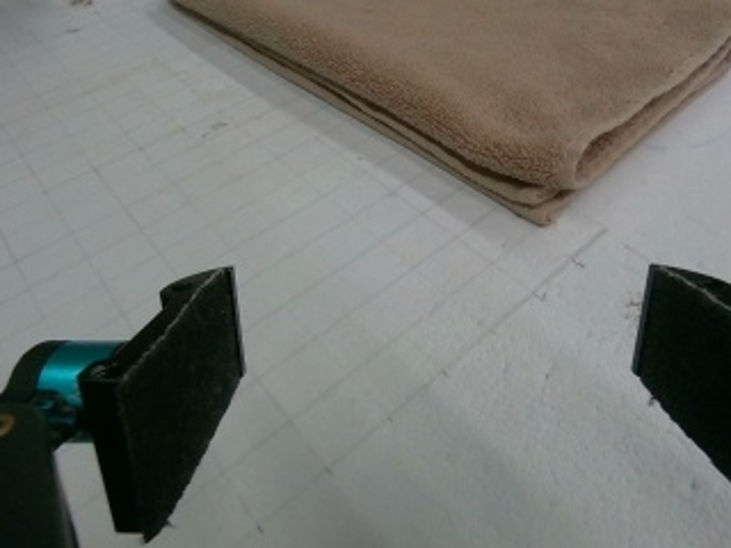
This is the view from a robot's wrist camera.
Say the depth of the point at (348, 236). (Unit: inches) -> Around 8.1 in.
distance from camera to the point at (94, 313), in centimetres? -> Estimated at 19.0 cm.
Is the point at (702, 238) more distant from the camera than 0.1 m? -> Yes.
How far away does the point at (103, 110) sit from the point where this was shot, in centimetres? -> I'd estimate 28.5 cm.
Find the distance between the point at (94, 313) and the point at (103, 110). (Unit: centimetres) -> About 15.1 cm apart.
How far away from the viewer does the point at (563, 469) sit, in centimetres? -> That's 13.9 cm.
